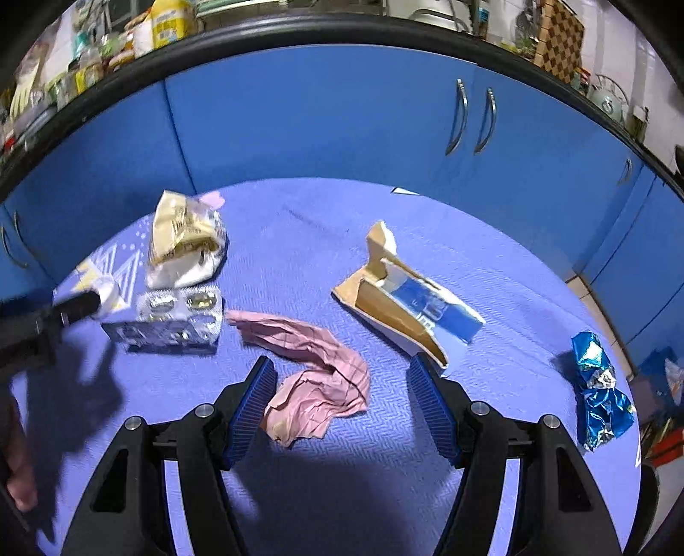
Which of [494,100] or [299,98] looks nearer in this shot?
[299,98]

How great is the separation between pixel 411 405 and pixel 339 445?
40mm

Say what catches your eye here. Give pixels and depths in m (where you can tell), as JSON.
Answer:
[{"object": "crinkled blue foil wrapper", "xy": [598, 385]}, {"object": "beige snack bag", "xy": [184, 240], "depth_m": 0.151}, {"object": "crumpled pink paper", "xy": [316, 377], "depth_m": 0.109}, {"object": "round table", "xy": [299, 223], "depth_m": 0.204}]

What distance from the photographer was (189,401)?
0.115 meters

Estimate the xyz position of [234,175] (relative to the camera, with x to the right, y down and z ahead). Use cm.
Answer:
(-12.5, -13.5, 26.9)

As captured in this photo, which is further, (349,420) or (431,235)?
(431,235)

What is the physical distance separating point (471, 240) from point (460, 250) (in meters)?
0.020

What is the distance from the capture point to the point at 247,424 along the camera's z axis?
0.080 m

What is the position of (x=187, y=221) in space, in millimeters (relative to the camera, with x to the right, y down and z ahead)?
(-110, -49, 160)

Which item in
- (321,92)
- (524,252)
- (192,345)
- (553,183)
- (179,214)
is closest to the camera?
(192,345)

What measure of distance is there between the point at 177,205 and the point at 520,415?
262mm

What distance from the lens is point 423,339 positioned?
11.9 centimetres

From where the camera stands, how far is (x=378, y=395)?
0.402ft

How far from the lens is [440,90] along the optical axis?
0.771 ft

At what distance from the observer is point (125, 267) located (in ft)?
0.577

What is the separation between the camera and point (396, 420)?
0.114m

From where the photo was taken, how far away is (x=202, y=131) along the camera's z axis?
0.216 metres

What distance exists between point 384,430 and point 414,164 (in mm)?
325
